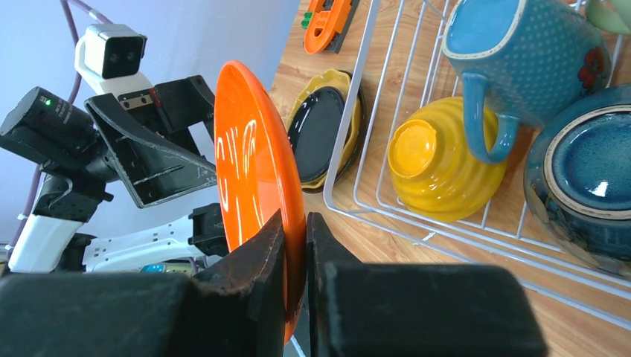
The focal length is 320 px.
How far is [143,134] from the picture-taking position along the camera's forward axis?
0.262 m

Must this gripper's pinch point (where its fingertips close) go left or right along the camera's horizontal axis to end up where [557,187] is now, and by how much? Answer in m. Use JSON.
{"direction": "right", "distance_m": 0.146}

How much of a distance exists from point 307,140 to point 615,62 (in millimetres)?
365

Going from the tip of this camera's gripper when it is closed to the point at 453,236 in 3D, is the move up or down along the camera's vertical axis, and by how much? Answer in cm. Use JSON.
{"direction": "down", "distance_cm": 4.1}

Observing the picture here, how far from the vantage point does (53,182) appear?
35.2 centimetres

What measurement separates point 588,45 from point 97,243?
2.209 feet

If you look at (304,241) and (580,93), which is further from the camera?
(580,93)

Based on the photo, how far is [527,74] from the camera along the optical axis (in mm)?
197

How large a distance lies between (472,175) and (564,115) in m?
0.084

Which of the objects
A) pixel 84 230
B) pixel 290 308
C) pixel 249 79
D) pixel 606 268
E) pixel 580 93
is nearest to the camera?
pixel 290 308

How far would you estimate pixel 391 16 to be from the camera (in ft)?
1.530

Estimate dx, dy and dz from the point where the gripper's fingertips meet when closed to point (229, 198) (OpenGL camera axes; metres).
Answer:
(-0.055, 0.002, -0.087)

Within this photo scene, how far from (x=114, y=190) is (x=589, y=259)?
33.29 inches

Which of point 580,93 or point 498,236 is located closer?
point 580,93

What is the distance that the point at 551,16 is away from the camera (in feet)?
0.605

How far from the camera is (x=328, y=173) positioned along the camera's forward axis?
325mm

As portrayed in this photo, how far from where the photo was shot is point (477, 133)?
0.227 metres

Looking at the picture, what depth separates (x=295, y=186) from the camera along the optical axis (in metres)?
0.114

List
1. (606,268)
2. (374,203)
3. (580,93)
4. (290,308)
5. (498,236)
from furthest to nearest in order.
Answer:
(374,203) > (498,236) > (580,93) > (606,268) > (290,308)

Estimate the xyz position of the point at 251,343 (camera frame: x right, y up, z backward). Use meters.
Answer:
(-0.012, -0.032, -0.060)

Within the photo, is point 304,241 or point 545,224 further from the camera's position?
point 545,224

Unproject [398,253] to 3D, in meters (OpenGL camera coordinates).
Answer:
(0.102, -0.090, -0.376)

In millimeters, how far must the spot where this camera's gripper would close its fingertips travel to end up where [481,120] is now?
154

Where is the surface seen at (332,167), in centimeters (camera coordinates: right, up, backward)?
(2.1, 0.9, -32.6)

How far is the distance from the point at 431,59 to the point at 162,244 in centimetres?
48.9

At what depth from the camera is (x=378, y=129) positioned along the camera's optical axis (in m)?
0.445

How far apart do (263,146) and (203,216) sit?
411 millimetres
